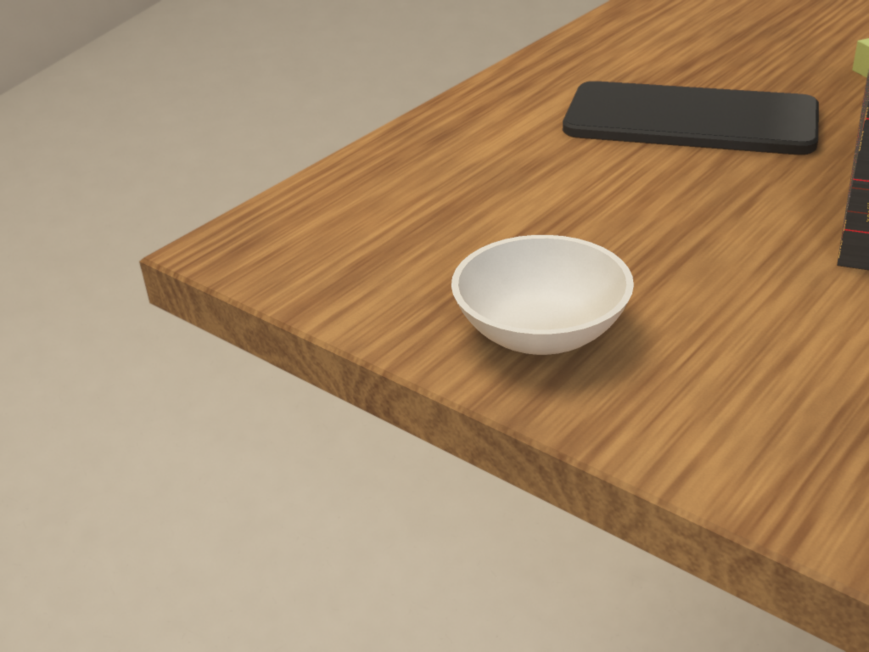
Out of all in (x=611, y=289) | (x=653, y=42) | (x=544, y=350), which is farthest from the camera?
(x=653, y=42)

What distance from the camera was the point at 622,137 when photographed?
624 mm

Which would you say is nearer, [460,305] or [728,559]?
[728,559]

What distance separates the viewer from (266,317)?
0.499m

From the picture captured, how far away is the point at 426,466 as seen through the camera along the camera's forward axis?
4.956 ft

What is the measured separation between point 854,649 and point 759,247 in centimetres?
22.1

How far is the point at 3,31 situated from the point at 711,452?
2695 mm

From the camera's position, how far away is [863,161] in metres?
0.474

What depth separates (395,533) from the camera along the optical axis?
1.409m

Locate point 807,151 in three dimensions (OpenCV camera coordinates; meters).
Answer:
(0.209, -0.098, 0.598)

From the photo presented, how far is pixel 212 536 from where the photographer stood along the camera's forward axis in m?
1.423

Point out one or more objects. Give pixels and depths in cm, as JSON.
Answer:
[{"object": "bowl", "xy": [542, 292], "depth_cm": 49.3}]

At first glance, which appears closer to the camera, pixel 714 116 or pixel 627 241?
pixel 627 241

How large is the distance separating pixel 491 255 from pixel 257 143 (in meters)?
1.997

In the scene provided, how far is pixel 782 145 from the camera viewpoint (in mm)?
599

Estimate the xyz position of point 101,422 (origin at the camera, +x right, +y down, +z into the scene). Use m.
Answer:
(-0.507, 0.147, 1.630)

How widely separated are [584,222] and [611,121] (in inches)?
4.15

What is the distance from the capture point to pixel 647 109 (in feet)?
2.108
